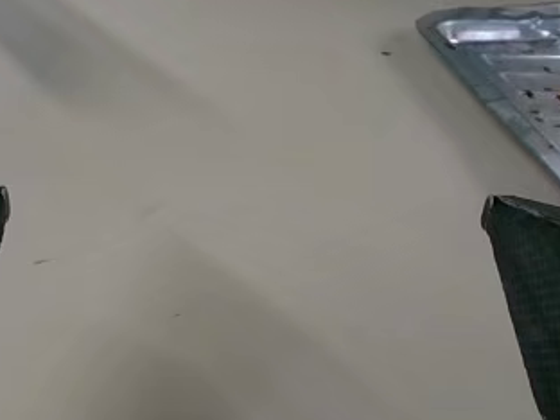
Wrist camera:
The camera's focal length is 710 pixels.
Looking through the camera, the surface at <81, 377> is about 14 cm away.
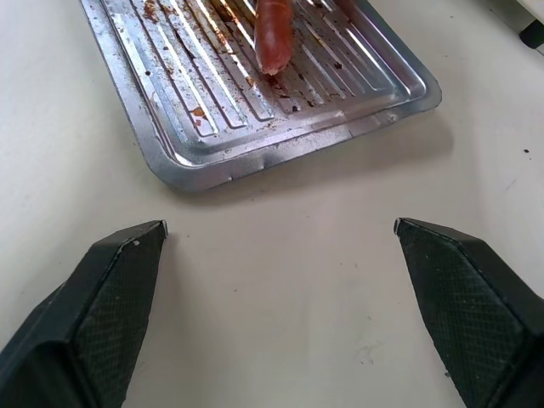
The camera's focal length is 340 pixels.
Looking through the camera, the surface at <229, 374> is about 9 cm away.
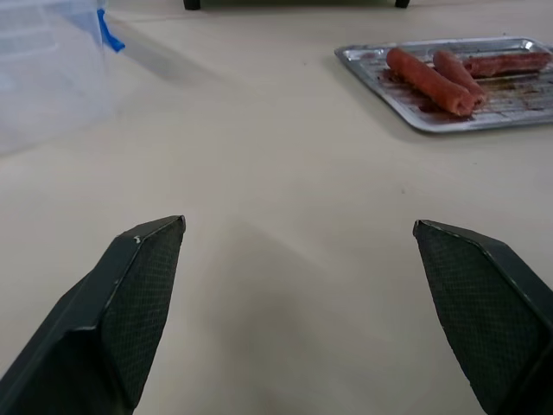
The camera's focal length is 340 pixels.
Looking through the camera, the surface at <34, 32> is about 16 cm away.
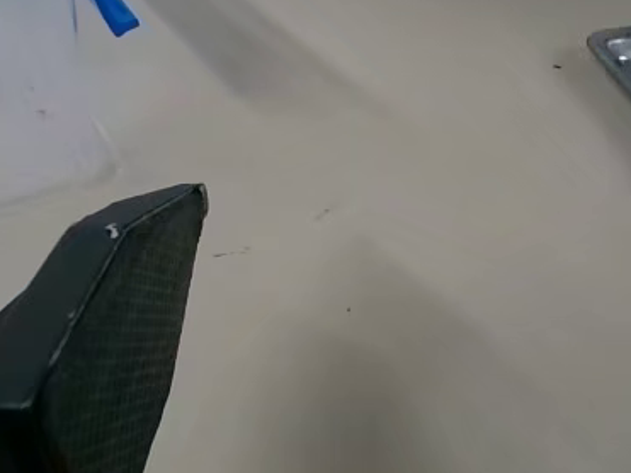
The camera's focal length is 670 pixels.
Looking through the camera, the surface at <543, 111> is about 22 cm away.
